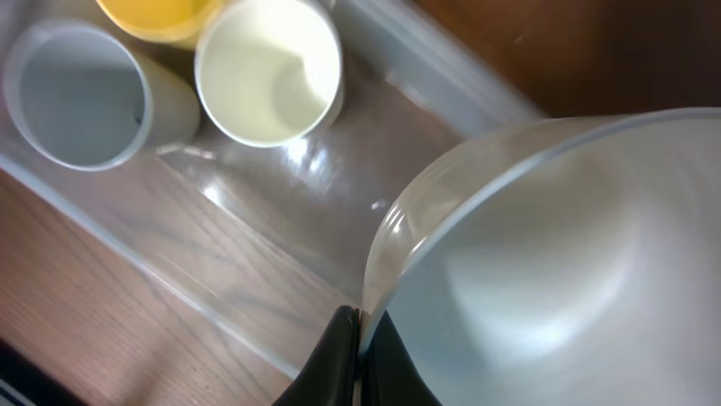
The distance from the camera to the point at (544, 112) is 267 millimeters.
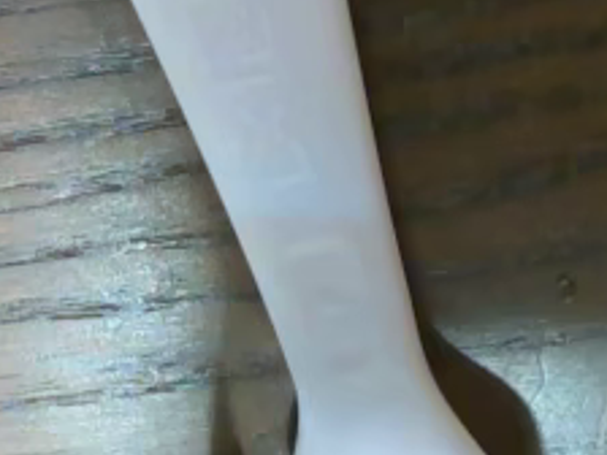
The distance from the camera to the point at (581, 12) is 67 millimeters.
